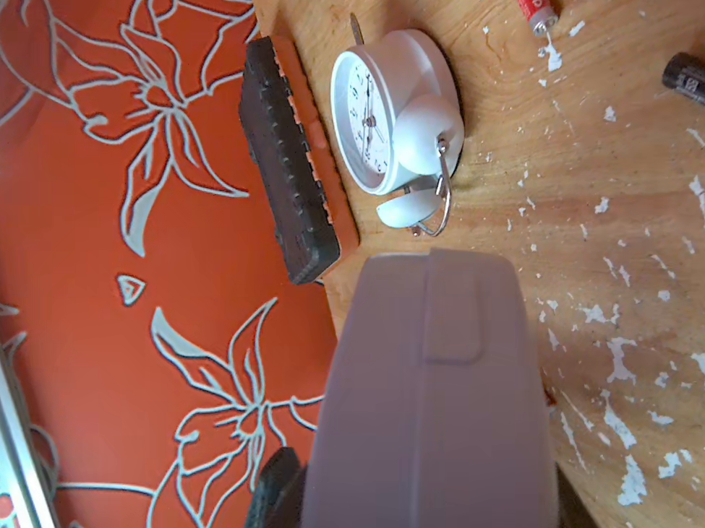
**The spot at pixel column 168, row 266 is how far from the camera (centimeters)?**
76.8 centimeters

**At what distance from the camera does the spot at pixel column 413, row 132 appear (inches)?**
11.6 inches

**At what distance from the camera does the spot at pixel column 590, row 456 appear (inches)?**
11.8 inches

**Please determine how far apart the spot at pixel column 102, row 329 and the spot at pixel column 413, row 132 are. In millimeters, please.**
604 millimeters

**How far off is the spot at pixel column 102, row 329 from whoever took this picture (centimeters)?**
74.5 centimeters

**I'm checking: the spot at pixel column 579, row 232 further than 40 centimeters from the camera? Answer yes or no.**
No

